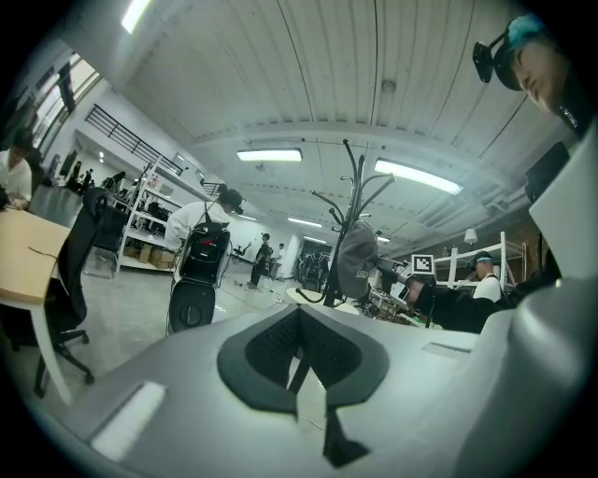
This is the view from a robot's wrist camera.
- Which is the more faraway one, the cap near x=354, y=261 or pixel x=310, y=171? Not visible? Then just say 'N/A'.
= pixel x=310, y=171
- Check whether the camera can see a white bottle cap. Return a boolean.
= False
